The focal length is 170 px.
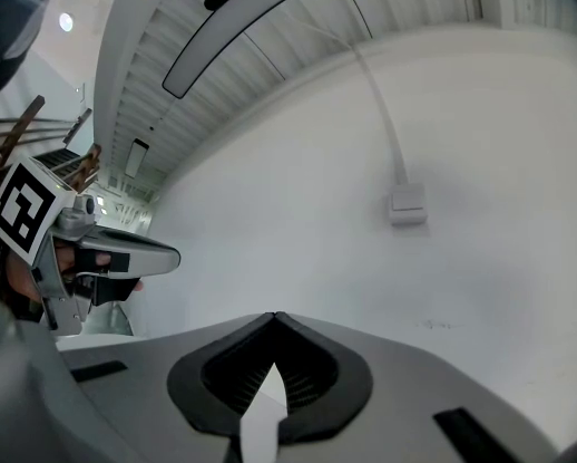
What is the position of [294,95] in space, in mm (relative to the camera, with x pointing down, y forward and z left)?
(-857, 899, -50)

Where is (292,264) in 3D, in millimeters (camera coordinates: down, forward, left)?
(102, 509, -12)

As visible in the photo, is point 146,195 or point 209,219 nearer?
point 209,219

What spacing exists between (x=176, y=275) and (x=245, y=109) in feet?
4.989

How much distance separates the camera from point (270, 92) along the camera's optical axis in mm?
1179

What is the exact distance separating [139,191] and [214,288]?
4532 millimetres

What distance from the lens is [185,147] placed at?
6.888ft

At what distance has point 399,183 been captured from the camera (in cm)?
40.0

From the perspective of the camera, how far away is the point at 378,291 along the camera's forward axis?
353 mm

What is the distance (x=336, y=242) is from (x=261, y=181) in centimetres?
47.6

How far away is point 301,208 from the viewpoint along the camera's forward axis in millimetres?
566

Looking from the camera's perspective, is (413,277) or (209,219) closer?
(413,277)

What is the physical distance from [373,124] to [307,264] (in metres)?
0.527

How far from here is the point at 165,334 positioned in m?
0.857

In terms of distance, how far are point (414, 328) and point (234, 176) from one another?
1.018m

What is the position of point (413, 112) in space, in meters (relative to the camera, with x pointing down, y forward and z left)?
(-0.393, 0.422, -0.421)

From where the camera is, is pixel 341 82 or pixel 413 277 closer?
pixel 413 277

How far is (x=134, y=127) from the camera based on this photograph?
158.1cm

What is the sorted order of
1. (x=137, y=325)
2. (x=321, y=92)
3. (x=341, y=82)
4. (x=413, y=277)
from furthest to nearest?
(x=137, y=325)
(x=321, y=92)
(x=341, y=82)
(x=413, y=277)

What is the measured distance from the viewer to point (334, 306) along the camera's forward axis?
0.396 meters

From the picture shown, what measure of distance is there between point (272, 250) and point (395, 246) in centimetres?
37.6

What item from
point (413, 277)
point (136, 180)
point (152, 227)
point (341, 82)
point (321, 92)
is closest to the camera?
point (413, 277)

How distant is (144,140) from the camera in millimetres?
1856
